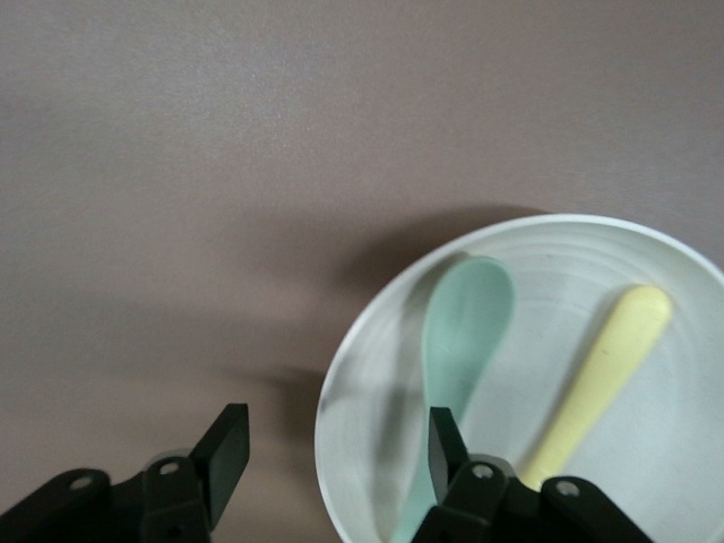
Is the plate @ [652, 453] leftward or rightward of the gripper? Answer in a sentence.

Relative to the end effector, the plate falls on the right.

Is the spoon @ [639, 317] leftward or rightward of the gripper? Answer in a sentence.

Relative to the end effector, the spoon @ [639, 317] falls on the right.

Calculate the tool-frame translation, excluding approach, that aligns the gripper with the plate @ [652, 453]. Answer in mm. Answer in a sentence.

To line the gripper up with the plate @ [652, 453] in its own frame, it should move 152 millimetres right and 30 millimetres down.

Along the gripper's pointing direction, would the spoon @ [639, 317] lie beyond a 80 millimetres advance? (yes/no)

no

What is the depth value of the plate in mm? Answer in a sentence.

Seen from the camera, the plate lies at a depth of 215 millimetres.

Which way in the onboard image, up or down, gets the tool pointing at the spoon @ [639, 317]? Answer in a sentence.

To face the spoon @ [639, 317] head-on, the arm should shift in its camera frame up.

